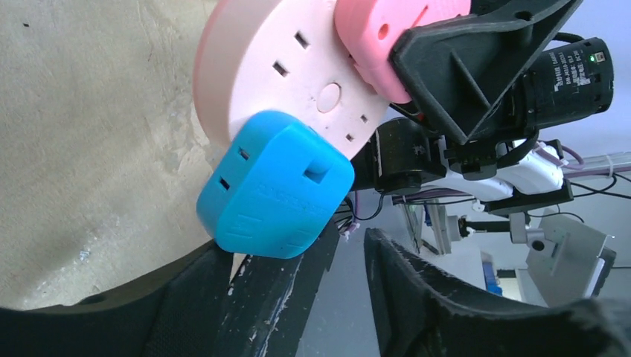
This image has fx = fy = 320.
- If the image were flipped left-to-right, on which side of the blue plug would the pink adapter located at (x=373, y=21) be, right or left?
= left
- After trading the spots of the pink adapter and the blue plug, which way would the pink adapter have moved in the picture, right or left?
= left
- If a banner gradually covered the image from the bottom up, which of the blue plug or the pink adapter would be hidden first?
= the blue plug
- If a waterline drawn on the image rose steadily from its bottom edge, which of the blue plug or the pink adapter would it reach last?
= the pink adapter
